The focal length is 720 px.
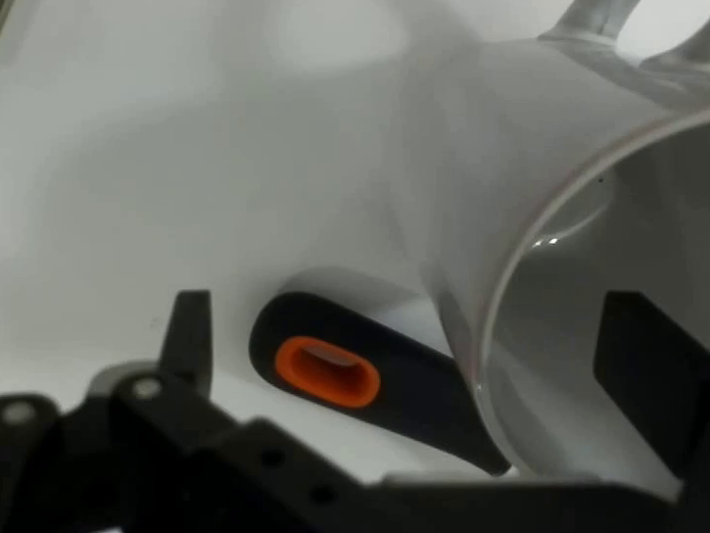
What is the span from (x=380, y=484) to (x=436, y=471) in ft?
0.753

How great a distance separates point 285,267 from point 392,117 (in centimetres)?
6.6

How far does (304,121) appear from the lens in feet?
0.786

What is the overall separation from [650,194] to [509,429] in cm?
11.7

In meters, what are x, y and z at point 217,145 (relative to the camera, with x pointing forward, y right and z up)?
(0.239, -0.047, 0.041)

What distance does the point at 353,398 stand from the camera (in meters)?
0.254

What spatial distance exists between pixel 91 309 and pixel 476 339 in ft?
0.550

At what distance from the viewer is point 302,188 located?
0.250 meters

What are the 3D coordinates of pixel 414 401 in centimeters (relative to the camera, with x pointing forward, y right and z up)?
(26.2, 2.0, -4.8)

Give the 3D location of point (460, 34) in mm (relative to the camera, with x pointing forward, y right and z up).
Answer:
(235, 34, 75)

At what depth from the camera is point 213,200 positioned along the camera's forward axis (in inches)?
9.72

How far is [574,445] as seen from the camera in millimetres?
176

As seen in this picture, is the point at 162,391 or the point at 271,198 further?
the point at 271,198

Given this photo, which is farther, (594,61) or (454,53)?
(454,53)

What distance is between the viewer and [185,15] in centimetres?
22.0

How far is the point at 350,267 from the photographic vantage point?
0.265 metres

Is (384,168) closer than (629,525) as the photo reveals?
No

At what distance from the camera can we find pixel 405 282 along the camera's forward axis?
270 millimetres

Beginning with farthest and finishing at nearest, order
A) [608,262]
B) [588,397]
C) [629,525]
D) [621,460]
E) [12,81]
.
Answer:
[608,262], [12,81], [588,397], [621,460], [629,525]

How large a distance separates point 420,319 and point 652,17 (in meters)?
0.128

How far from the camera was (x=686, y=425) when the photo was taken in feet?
0.449

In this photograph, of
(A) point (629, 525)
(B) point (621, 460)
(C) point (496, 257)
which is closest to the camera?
(A) point (629, 525)

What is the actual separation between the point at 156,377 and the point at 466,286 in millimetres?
65
